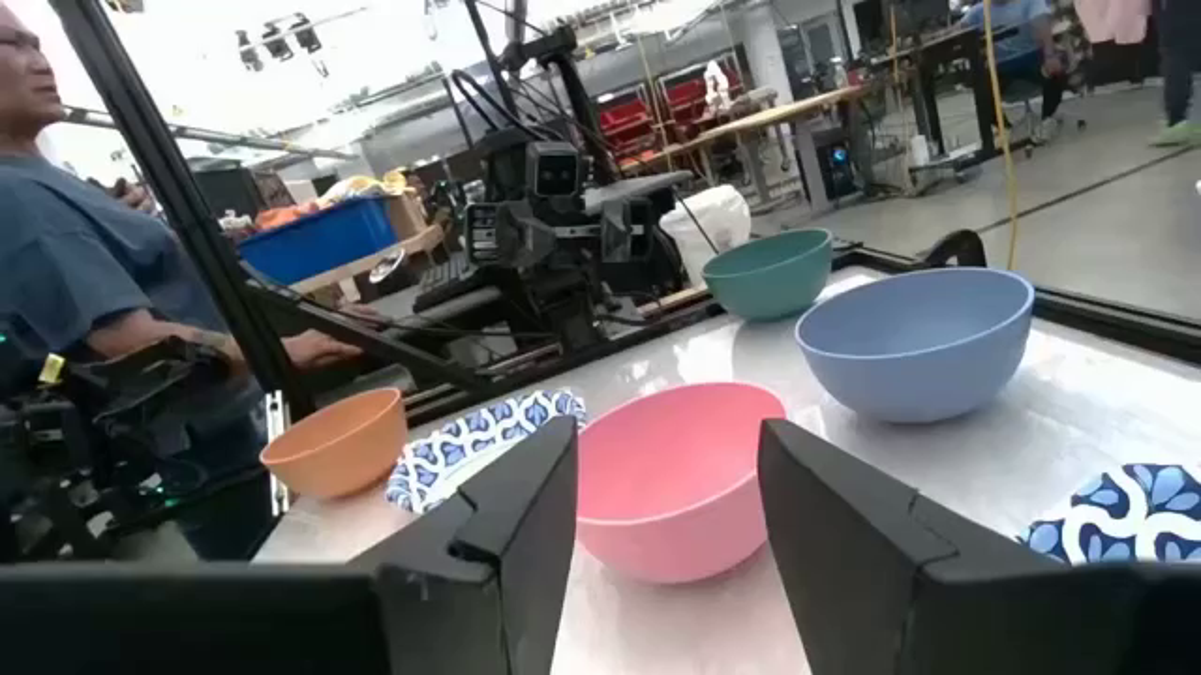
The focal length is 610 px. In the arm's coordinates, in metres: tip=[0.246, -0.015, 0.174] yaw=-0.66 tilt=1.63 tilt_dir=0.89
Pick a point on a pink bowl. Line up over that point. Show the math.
Pink bowl: pixel (674, 471)
Spot straight below the gripper: below the picture
Offset right in the picture ≈ -0.018 m
Offset up in the picture ≈ 0.270 m
Picture right, in the arm's axes = (cos(yaw), sin(yaw)) = (cos(-0.66), sin(-0.66)) = (0.790, -0.613)
Picture up, in the arm's axes = (-sin(yaw), cos(yaw)) = (0.613, 0.790)
Move = offset right × picture right + offset up × picture up = -0.018 × (0.790, -0.613) + 0.270 × (0.613, 0.790) = (0.151, 0.224) m
Goal = tip + move = (0.246, -0.015) + (0.151, 0.224) = (0.397, 0.209) m
Length of the move = √(0.151² + 0.224²) = 0.270 m
Already lined up (within 0.02 m)? 0.270 ≥ 0.02, so no
